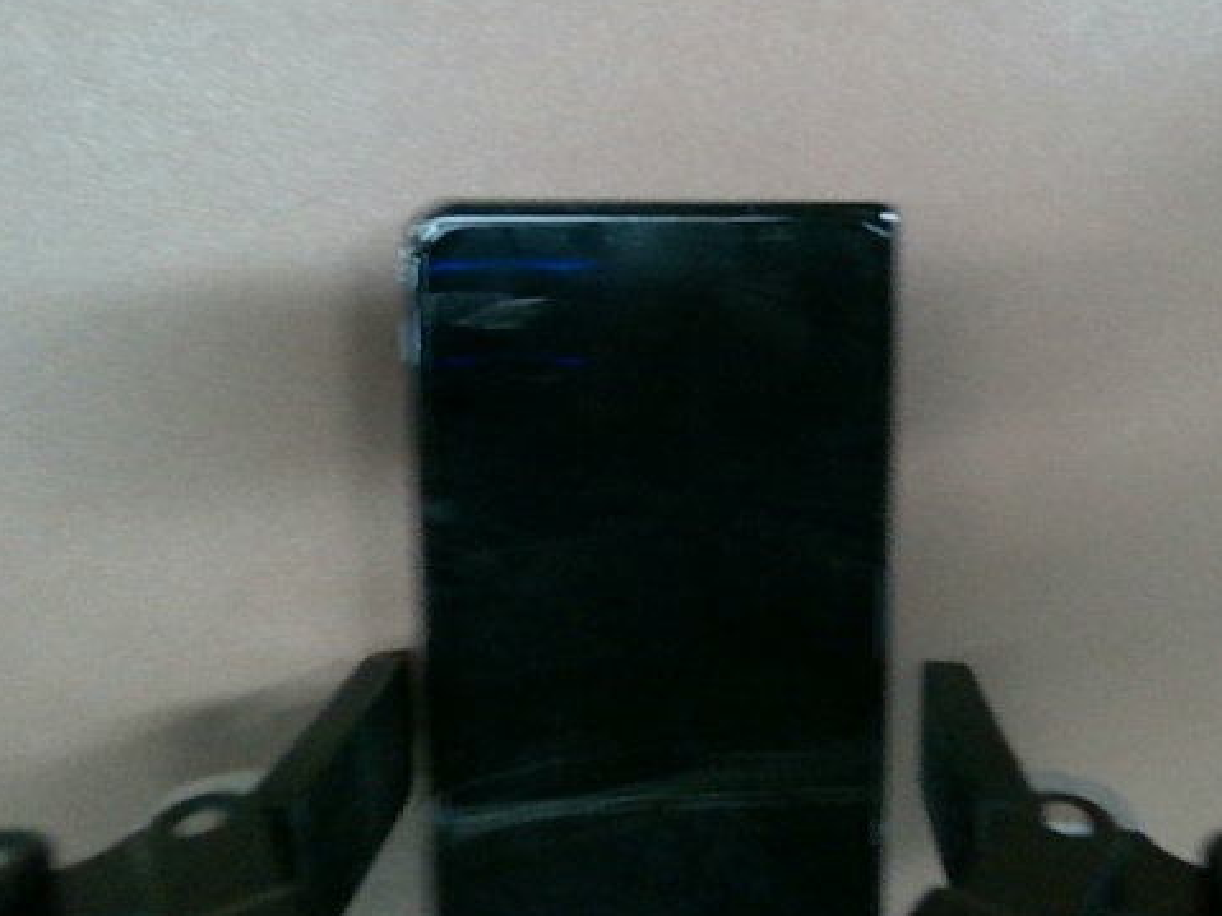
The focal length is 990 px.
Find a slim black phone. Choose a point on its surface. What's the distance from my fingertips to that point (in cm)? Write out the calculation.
Where the fingertips would meet: at (665, 696), depth ≈ 16.4 cm
Slim black phone: at (654, 381), depth ≈ 13.2 cm
Forward = object depth - fingertip depth = 13.2 - 16.4 = -3.2 cm
Right of the fingertips ≈ 0.1 cm
Down from the fingertips ≈ -5.4 cm
Straight-line distance = √(forward² + right² + down²) = √((-3.2)² + 0.1² + (-5.4)²) = 6.3 cm
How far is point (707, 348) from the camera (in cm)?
13.2
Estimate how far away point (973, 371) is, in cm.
17.1
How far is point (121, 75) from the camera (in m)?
0.129
